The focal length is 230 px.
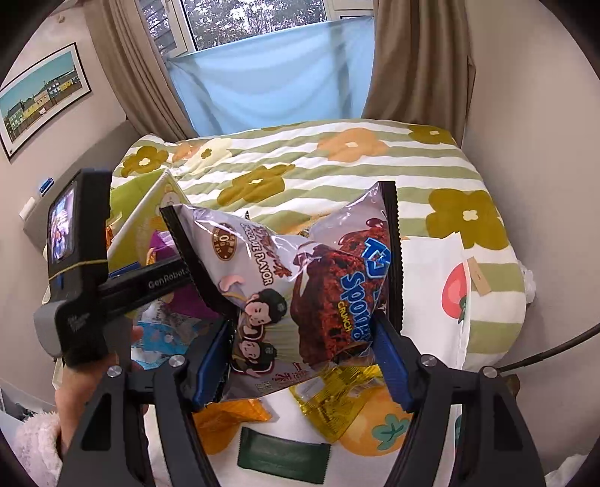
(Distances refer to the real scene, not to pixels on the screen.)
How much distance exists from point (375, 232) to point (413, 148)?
0.936 metres

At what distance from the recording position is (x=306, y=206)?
2.279ft

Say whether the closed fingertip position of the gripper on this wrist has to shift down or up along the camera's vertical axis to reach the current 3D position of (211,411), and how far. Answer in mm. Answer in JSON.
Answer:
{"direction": "down", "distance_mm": 115}

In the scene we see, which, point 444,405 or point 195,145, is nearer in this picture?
point 444,405

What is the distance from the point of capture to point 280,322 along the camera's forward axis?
95 mm

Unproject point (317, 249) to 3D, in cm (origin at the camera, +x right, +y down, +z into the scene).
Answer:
(0.8, -0.3, 10.3)

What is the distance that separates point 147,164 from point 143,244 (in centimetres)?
116.5

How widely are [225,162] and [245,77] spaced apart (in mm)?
699

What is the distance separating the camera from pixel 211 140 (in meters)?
1.145

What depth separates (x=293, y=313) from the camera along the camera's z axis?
0.314ft

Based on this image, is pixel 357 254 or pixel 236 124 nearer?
pixel 357 254

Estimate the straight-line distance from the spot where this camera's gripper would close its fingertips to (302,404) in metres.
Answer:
0.146

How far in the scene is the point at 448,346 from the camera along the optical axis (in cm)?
21.5

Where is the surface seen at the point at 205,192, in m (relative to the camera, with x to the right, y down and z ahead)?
(-0.398, -0.263, 0.890)

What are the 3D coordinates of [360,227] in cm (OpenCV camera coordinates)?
(3.0, -1.4, 11.0)

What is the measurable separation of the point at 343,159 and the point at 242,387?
0.884 m

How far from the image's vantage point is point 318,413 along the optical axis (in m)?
0.195

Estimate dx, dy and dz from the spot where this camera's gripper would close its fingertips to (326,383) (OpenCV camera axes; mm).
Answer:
(24, 87, 67)

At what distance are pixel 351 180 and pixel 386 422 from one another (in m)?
0.718

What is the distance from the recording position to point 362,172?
768 millimetres

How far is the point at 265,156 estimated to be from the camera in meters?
0.968

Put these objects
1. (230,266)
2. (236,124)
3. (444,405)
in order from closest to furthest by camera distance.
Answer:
(444,405)
(230,266)
(236,124)

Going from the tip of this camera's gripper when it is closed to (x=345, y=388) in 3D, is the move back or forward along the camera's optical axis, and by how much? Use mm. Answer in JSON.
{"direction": "forward", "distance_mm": 59}

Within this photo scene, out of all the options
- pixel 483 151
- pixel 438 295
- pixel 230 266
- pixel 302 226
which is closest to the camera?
pixel 230 266

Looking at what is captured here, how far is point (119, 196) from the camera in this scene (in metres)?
0.415

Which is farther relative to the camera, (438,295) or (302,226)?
(302,226)

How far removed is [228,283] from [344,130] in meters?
1.080
